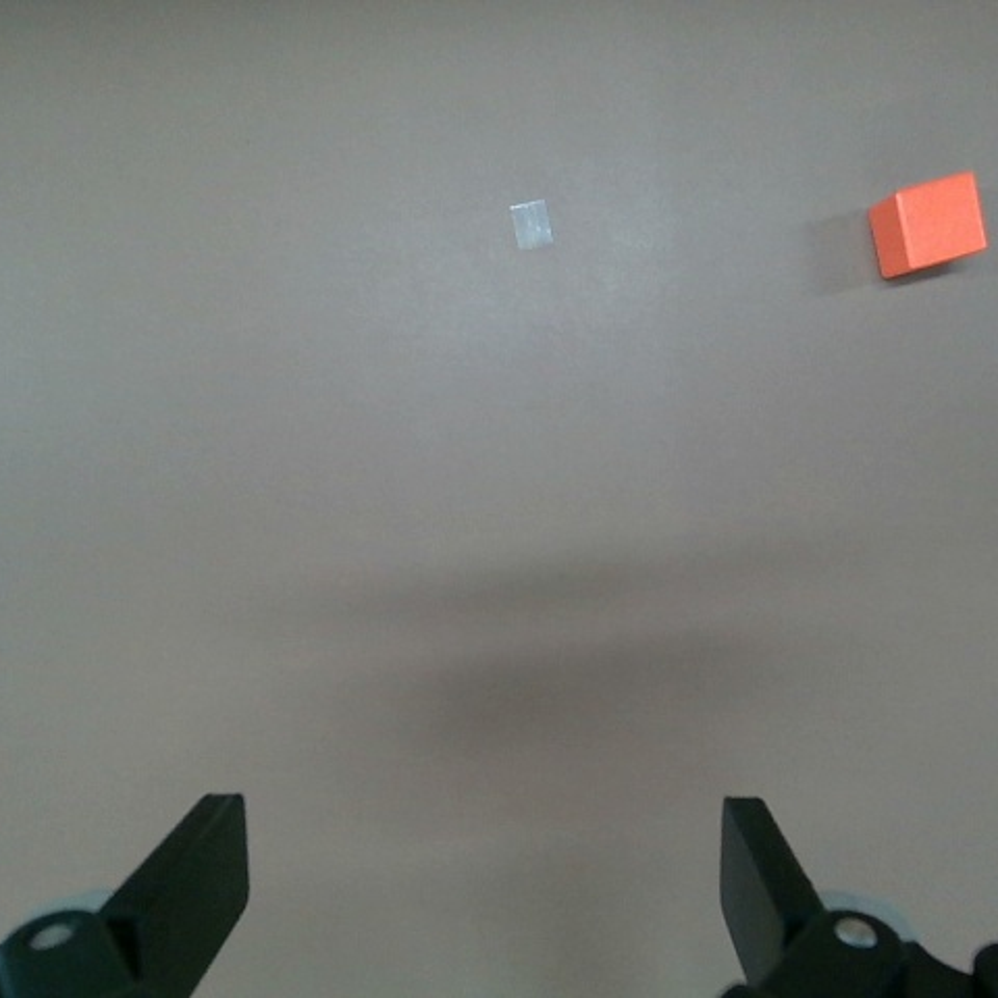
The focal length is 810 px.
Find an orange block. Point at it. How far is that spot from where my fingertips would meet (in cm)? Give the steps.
Where the fingertips would meet: at (488, 812), depth ≈ 16.4 cm
Orange block: at (928, 221), depth ≈ 50.6 cm
Forward = object depth − fingertip depth = 50.6 − 16.4 = 34.2 cm
Right of the fingertips ≈ 25.7 cm
Down from the fingertips ≈ -24.4 cm
Straight-line distance = √(forward² + right² + down²) = √(34.2² + 25.7² + (-24.4)²) = 49.2 cm
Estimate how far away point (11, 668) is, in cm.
61.3
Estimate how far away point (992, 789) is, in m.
0.602
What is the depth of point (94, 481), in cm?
59.0
